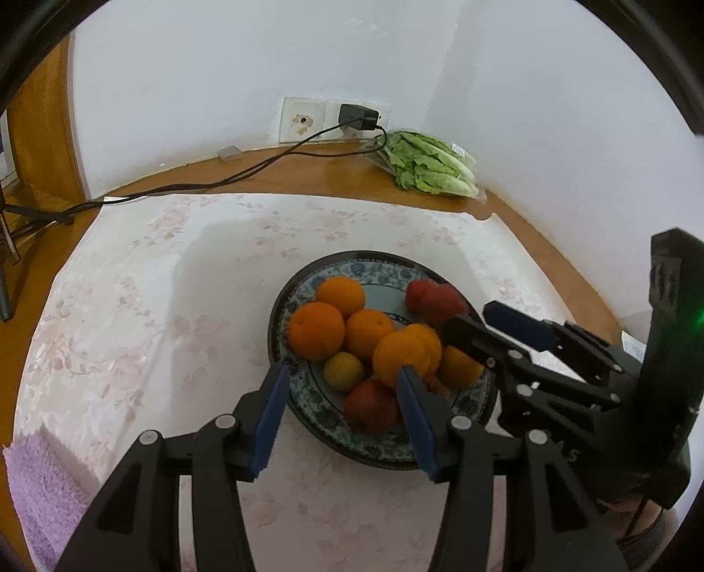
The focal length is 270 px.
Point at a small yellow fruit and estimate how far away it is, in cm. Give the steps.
Location: (343, 370)
Edges: (330, 385), (357, 358)
Size in pixels = √((357 − 330)² + (385 − 358)²) = 38 px
Real size ≈ 2.2 cm
Distance = focal length × real size ÷ size in pixels = 270 × 2.2 ÷ 38 = 15.6 cm
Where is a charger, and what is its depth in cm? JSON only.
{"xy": [353, 116], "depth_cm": 40.4}
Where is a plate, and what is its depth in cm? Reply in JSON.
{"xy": [385, 275], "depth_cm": 23.4}
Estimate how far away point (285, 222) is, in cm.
26.7
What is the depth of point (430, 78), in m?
0.47
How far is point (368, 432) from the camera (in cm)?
13.9
